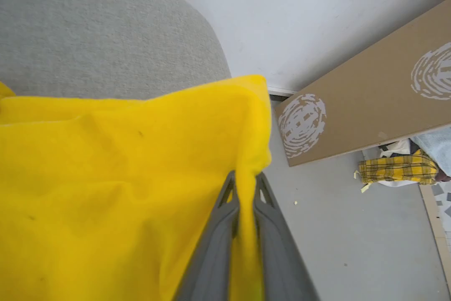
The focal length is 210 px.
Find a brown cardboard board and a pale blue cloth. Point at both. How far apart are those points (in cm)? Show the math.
Brown cardboard board: pixel (377, 96), depth ~ 51.4 cm
Pale blue cloth: pixel (443, 149), depth ~ 83.0 cm
Gap in the image plane ~ 51.1 cm
Depth gap = 83.0 - 51.4 = 31.6 cm
Straight-line distance = sqrt(gap in the image plane**2 + depth gap**2) = sqrt(51.1**2 + 31.6**2) = 60.1 cm
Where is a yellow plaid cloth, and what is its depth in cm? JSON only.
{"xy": [398, 169], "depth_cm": 87.7}
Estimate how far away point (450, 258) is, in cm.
117.9
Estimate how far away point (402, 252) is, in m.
0.989
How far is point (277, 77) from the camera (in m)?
0.670
